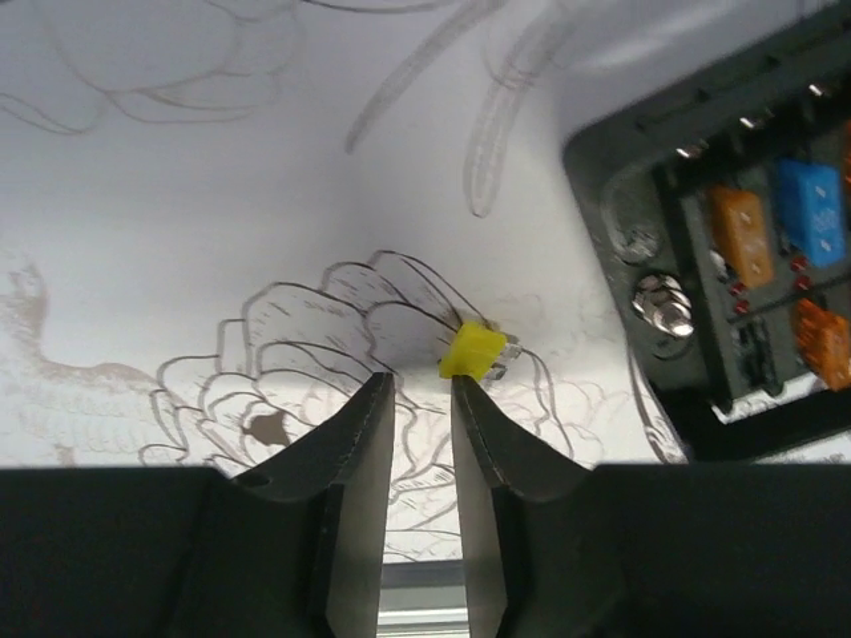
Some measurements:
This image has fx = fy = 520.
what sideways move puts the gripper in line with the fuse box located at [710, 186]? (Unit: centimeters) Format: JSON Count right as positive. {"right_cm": 6.0}
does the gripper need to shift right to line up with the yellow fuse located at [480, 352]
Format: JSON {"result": true}
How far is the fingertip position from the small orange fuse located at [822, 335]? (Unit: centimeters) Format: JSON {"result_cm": 10.0}
